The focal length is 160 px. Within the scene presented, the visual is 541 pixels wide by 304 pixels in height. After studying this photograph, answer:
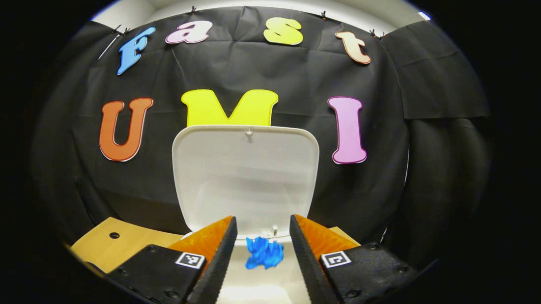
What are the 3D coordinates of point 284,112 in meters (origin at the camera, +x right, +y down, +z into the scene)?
(0.048, -0.156, 0.526)

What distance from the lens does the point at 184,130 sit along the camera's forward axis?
15.5 centimetres

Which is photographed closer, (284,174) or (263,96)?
(284,174)

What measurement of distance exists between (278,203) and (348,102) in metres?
0.545

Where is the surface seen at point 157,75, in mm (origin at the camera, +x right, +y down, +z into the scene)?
(-428, -332, 414)

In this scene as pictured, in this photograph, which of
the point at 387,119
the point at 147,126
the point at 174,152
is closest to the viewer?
the point at 174,152

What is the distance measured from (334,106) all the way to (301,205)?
474mm

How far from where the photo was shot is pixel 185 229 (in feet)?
1.515

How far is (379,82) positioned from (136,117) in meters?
1.068

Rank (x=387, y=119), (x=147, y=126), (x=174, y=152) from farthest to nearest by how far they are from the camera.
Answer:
(x=387, y=119)
(x=147, y=126)
(x=174, y=152)

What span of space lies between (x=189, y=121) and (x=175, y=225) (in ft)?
1.443

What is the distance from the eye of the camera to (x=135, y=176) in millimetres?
409

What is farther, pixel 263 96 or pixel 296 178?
pixel 263 96

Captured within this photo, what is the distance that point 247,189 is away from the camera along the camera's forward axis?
0.188m

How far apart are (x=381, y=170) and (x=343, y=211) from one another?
26.5 cm

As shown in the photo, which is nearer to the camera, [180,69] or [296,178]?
[296,178]

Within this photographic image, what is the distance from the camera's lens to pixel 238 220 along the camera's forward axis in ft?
0.638

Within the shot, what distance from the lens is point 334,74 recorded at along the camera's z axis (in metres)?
0.547

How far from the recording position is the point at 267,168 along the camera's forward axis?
18.5 centimetres

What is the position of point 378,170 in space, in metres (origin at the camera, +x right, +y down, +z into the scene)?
(0.479, 0.093, 0.575)

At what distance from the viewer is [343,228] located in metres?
0.593

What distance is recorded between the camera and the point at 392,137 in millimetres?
561

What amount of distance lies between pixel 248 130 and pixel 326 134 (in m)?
0.440
